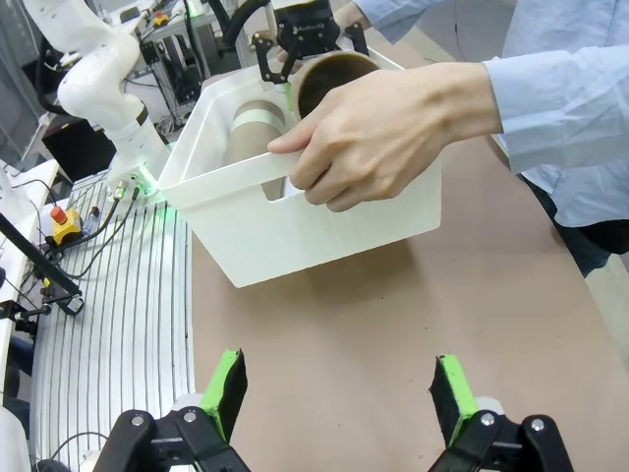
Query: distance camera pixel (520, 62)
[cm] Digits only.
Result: 20.9
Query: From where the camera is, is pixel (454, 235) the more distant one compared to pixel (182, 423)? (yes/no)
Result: Yes
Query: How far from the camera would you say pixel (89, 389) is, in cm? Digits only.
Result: 58.3
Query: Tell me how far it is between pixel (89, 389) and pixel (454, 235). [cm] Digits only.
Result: 75.4
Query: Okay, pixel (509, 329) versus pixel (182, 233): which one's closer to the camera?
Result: pixel (509, 329)
